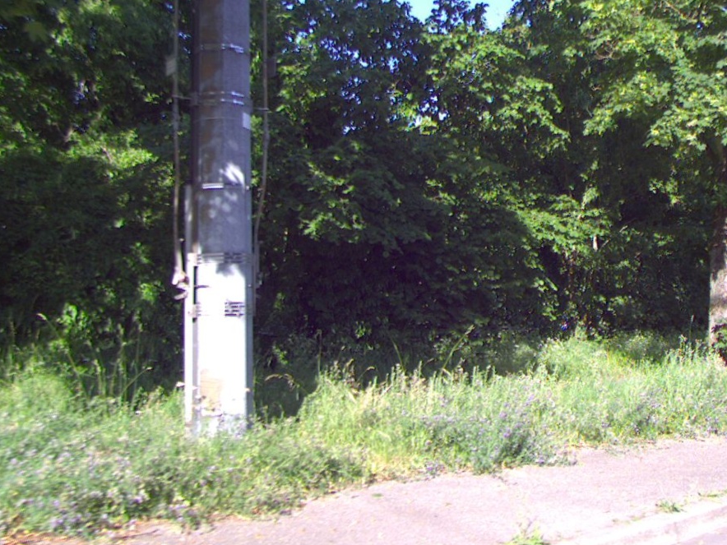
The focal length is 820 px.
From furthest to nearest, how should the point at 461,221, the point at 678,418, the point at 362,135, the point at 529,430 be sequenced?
the point at 461,221
the point at 362,135
the point at 678,418
the point at 529,430

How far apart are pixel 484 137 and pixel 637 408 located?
9.37 metres

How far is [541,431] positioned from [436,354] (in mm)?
6865

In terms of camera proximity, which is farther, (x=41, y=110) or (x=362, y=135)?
(x=41, y=110)

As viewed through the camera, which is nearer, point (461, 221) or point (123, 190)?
point (123, 190)

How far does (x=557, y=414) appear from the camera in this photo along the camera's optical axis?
322 inches

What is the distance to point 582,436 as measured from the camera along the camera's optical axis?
311 inches

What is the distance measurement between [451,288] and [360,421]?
749 centimetres

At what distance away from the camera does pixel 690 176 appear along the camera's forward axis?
1918 cm

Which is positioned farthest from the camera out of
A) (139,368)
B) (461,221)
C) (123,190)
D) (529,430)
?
(461,221)

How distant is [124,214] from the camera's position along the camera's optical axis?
11.3 m

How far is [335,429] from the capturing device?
7216 mm

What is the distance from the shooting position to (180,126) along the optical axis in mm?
6589

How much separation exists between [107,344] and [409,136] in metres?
6.22

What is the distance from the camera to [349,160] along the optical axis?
1297 centimetres

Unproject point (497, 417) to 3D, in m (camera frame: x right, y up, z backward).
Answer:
(1.28, -1.32, -7.63)

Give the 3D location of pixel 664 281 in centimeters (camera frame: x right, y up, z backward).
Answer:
(687, -20, -1842)

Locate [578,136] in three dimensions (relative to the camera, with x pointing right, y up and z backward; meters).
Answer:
(4.33, 2.62, -16.38)

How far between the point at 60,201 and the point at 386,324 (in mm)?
5446

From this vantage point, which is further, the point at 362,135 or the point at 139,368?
the point at 362,135

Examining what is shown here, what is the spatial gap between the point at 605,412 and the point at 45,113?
10350 millimetres

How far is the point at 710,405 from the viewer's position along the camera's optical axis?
892cm

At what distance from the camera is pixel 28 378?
8.69 m
